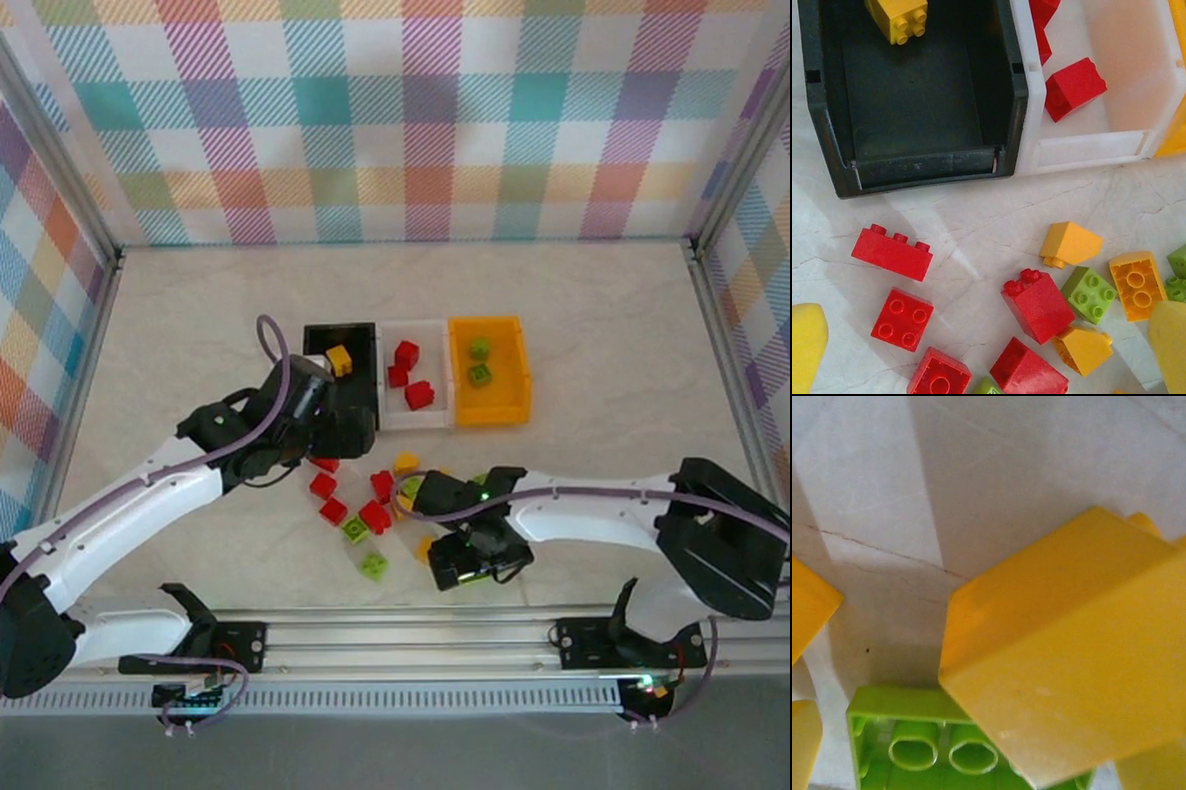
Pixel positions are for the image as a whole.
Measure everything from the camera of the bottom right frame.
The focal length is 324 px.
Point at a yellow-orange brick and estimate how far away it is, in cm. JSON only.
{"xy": [1075, 642], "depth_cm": 4.7}
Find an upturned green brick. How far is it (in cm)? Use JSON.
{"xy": [931, 745], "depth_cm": 8.3}
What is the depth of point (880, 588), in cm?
7.9
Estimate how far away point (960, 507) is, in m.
0.070
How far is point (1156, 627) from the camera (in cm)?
4.5
